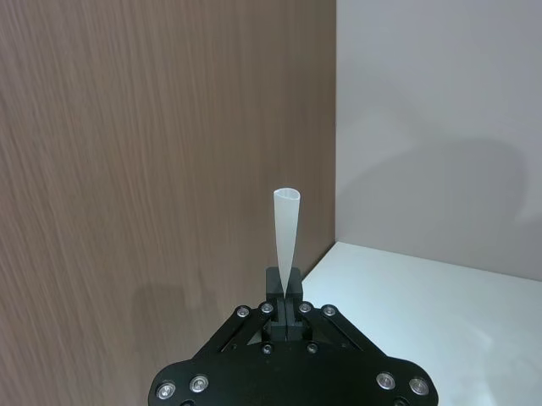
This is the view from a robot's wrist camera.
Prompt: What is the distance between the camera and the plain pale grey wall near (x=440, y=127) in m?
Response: ~0.598 meters

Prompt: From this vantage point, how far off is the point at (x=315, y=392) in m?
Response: ~0.118 meters

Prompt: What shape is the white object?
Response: A thin, tapered hollow tube

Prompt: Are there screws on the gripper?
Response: Yes, several silver screws are visible on the gripper.

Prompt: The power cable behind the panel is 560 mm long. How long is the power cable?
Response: The power cable is 560 mm long.

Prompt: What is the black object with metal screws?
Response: It is a robotic gripper.

